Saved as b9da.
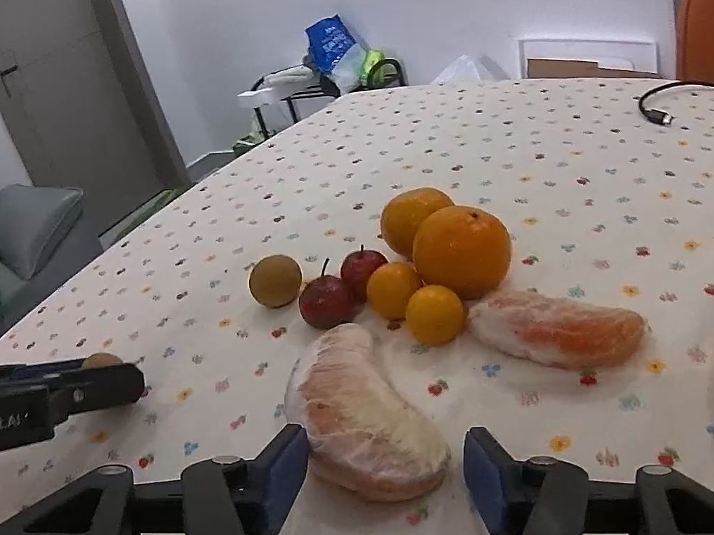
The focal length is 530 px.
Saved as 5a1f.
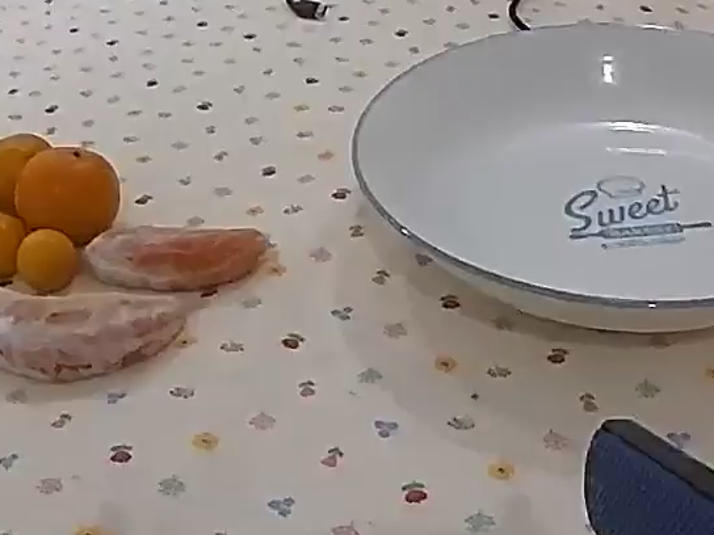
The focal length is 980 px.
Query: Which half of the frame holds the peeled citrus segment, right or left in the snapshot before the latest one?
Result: right
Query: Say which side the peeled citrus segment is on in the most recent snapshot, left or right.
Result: left
